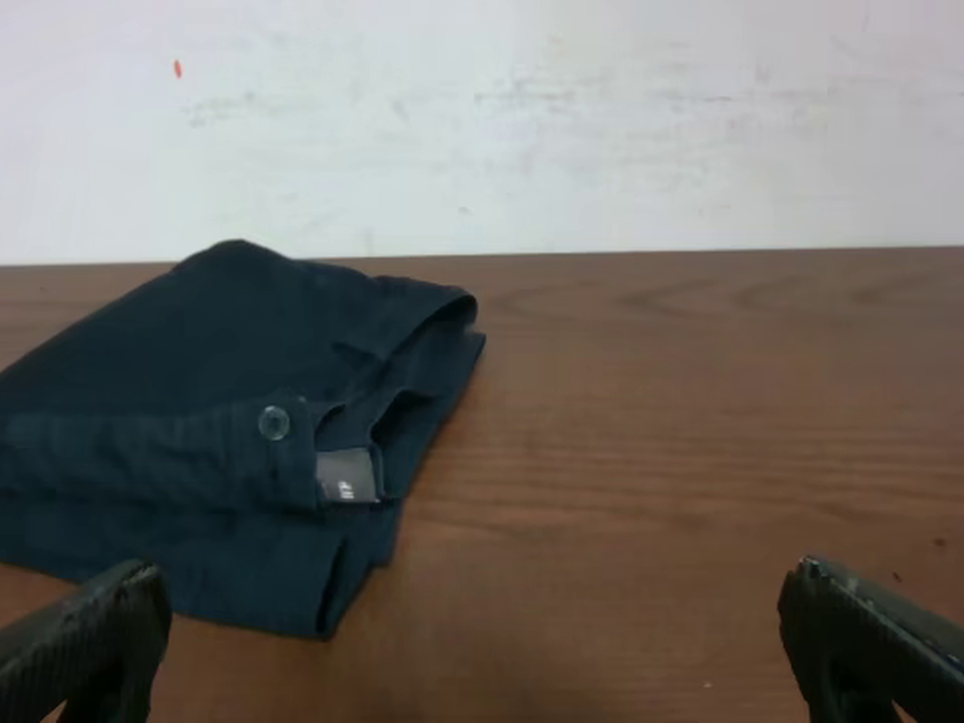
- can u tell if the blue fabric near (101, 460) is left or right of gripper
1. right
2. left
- 2.
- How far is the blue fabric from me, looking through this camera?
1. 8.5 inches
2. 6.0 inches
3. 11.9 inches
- 3.
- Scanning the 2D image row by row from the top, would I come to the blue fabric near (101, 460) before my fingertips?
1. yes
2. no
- 1.
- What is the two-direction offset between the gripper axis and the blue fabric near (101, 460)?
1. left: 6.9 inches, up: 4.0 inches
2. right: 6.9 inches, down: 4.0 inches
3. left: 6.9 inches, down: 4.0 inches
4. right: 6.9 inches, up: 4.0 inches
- 3.
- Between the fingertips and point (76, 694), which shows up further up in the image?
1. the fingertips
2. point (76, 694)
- 1.
